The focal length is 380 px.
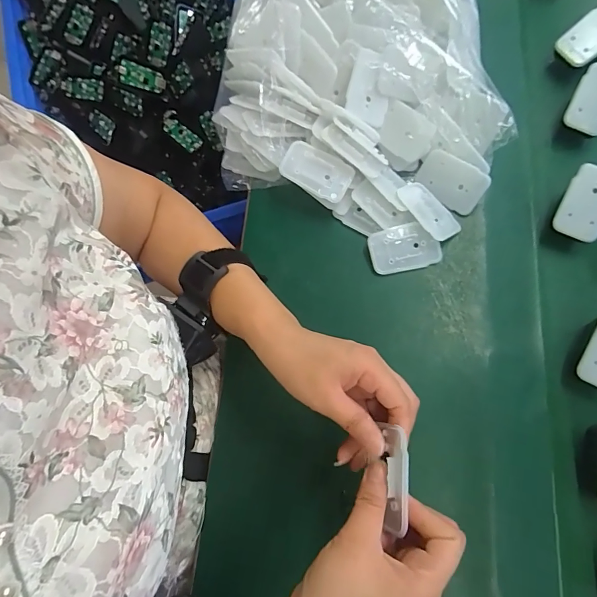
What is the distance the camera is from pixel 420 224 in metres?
0.381

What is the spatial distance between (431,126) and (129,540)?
0.411m

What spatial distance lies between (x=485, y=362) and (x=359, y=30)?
13.88 inches

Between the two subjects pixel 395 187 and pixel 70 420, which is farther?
pixel 395 187

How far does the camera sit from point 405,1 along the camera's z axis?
0.392 metres

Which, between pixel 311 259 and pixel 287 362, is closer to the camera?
pixel 287 362

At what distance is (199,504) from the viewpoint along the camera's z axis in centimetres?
32.5

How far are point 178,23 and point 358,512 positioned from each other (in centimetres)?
74.1

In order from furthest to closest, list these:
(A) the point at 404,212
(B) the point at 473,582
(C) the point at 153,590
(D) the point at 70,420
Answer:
(A) the point at 404,212, (B) the point at 473,582, (C) the point at 153,590, (D) the point at 70,420

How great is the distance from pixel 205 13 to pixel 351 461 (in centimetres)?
74.4

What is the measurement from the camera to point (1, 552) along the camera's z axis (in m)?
0.167

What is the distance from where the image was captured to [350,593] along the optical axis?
203mm

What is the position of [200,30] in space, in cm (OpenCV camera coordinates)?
(-15.4, -42.9, 64.9)

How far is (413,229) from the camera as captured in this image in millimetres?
381

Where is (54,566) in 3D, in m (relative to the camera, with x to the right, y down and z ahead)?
(-0.110, 0.122, 0.176)

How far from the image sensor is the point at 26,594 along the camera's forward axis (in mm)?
166

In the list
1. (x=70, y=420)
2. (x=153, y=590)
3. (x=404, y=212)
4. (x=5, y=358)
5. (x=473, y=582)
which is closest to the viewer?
(x=5, y=358)

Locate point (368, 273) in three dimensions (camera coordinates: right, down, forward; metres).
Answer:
(0.073, -0.025, 0.391)

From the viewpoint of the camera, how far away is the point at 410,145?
0.397 metres

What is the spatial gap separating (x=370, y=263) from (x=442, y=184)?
11.1 centimetres

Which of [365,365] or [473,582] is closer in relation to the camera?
[365,365]

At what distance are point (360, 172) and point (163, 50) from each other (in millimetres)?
460

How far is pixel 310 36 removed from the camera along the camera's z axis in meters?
0.403
